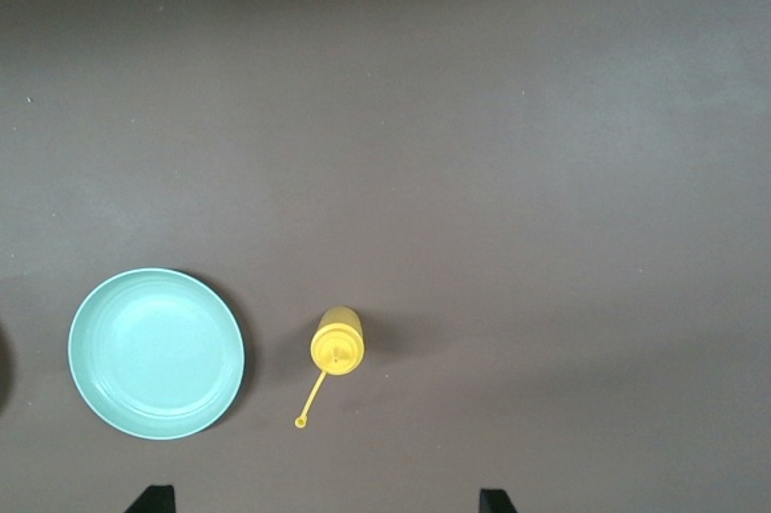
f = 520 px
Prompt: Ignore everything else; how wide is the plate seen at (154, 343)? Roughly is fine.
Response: Around 20 centimeters.

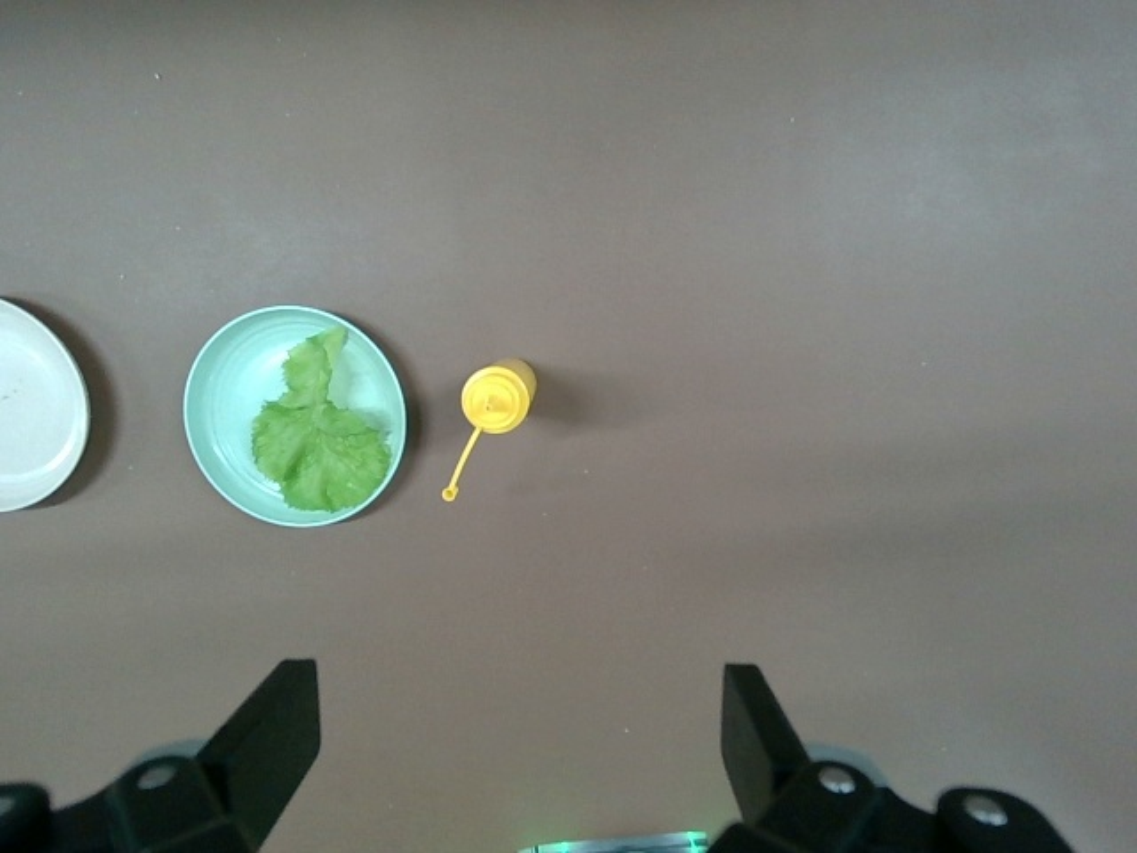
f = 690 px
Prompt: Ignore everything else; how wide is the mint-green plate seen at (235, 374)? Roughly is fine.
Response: Around 20 centimeters.

